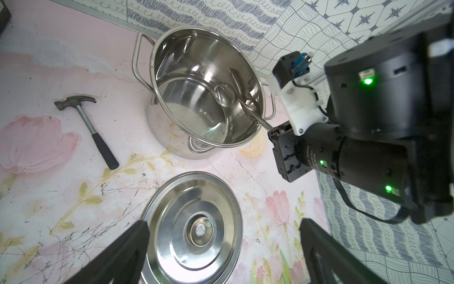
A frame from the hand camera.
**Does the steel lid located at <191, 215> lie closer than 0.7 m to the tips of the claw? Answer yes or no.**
yes

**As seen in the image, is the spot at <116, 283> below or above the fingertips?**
below

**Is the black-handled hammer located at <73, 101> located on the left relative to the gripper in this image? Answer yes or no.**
yes

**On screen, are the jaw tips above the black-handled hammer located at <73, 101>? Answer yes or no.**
no

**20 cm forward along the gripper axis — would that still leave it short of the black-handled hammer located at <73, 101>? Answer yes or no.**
yes

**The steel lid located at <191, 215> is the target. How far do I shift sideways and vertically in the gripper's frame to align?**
0.077 m to the left, 0.237 m down

